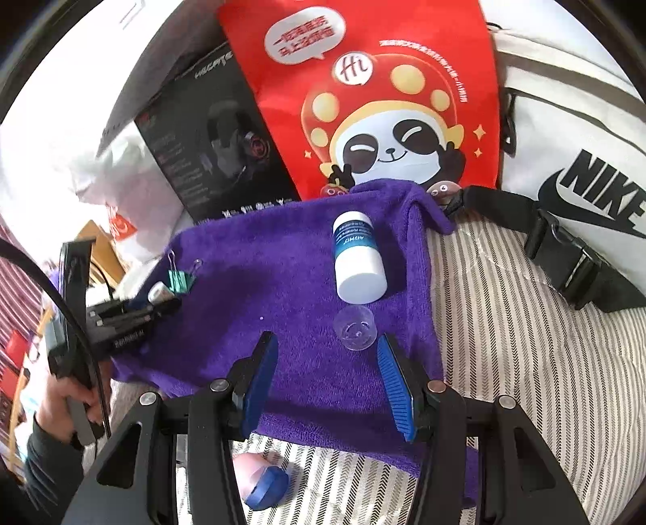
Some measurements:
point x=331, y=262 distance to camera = 227 millimetres
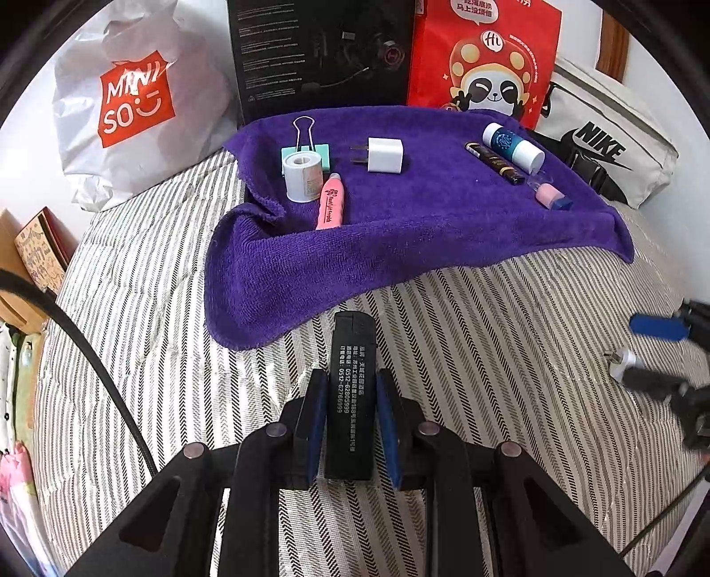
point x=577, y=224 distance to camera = 154 millimetres
